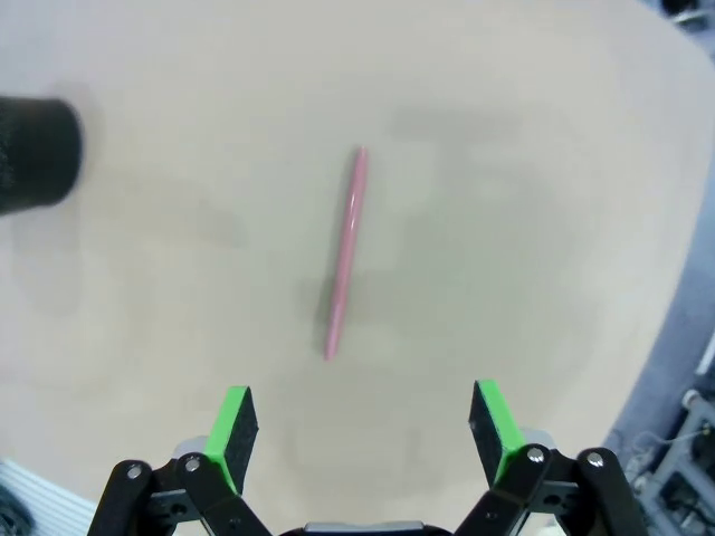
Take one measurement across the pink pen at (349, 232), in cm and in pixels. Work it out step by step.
Actual size ≈ 14.1 cm
Endpoints: (329, 360), (363, 147)
Size in pixels = √((363 - 329)² + (360 - 147)²) = 216 px
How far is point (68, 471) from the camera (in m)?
0.31
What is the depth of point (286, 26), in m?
0.21
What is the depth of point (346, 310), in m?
0.27
